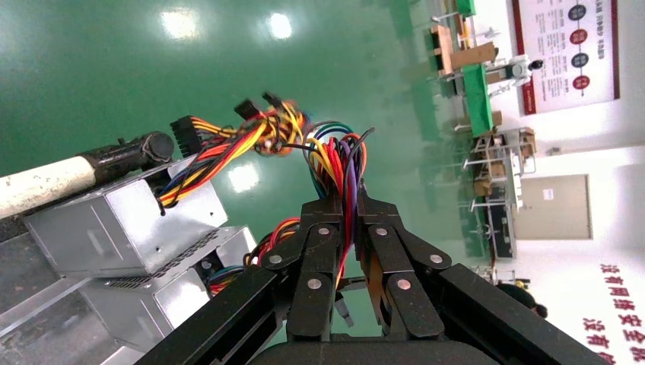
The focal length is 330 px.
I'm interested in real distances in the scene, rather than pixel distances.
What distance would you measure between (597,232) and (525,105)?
220.0cm

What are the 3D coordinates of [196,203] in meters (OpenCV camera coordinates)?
(-0.109, 0.015, 0.281)

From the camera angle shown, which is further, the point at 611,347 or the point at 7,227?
the point at 611,347

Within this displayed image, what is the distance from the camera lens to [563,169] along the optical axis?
4865 mm

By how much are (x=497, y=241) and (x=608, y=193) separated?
1716mm

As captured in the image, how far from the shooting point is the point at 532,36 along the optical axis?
456.9 centimetres

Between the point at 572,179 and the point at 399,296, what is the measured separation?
599.8cm

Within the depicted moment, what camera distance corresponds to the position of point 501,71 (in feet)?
13.953

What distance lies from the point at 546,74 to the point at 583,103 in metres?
0.650

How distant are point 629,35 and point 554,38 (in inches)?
32.08

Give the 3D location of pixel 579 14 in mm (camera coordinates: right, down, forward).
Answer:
(3355, -2258, 4327)

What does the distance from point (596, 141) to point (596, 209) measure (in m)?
1.003

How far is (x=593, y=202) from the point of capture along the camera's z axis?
190.78 inches

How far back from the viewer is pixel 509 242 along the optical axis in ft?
15.718

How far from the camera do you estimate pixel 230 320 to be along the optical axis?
79 mm

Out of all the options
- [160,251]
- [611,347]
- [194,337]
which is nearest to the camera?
[194,337]

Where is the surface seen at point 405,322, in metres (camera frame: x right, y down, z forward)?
(0.018, 0.031, 0.075)

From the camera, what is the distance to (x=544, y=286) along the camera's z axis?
4.650 metres

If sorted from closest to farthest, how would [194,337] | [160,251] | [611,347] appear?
[194,337]
[160,251]
[611,347]

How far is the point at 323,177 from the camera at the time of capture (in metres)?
0.148

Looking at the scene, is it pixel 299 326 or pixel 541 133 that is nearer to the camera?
pixel 299 326

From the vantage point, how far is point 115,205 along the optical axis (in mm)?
227

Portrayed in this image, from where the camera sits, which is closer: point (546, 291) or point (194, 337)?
point (194, 337)
